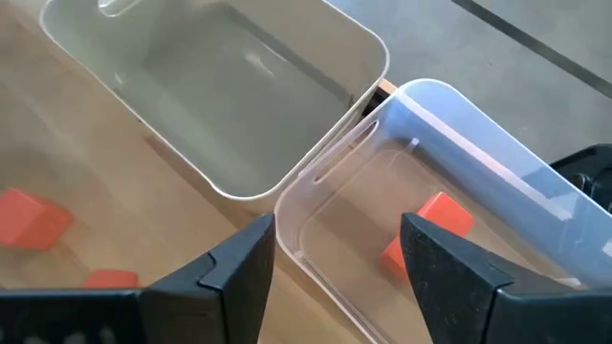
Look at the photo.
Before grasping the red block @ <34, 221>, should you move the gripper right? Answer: no
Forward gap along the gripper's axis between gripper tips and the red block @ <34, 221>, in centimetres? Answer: about 8.1 cm
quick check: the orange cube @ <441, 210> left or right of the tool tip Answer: right
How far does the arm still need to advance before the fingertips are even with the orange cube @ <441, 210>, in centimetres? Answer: about 9.1 cm
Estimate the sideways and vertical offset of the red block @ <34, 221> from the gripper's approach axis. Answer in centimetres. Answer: 19.2 cm to the left, 4.4 cm down
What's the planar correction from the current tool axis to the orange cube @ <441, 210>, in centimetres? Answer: 7.6 cm to the right, 4.2 cm down
